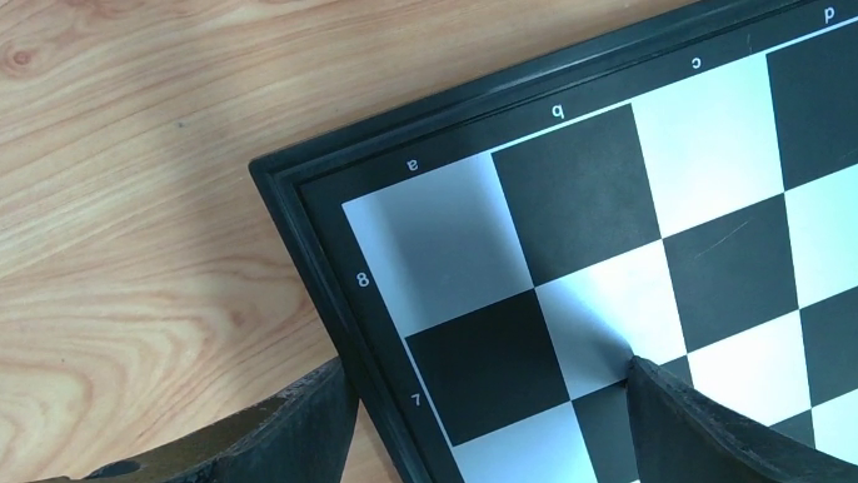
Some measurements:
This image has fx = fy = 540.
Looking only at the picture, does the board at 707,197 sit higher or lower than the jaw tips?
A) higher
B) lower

A

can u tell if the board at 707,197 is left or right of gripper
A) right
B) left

A

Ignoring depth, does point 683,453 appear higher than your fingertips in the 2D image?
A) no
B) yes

A

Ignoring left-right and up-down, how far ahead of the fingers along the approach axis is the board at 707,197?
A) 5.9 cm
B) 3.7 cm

B

